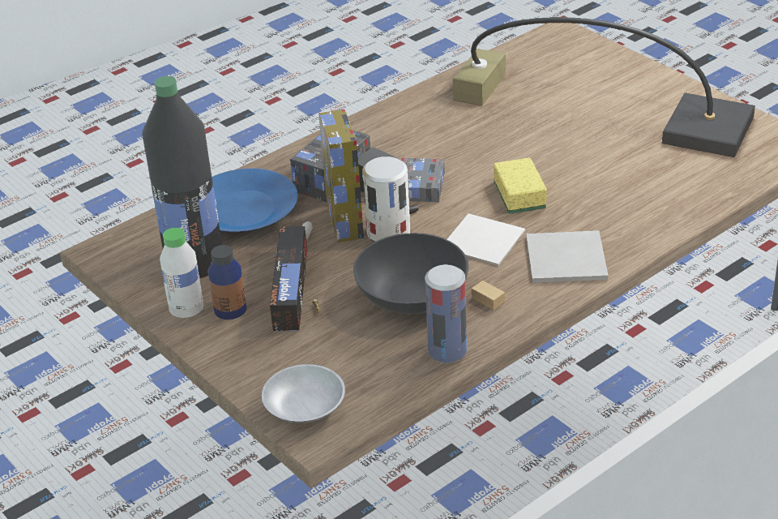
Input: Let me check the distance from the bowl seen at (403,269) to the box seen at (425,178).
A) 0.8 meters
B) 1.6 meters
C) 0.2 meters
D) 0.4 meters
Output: C
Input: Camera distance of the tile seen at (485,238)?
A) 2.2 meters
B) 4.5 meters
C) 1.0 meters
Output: A
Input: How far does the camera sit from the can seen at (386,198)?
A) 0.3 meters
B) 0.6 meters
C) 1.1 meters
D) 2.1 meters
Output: D
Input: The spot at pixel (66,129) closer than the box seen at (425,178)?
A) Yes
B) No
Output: B
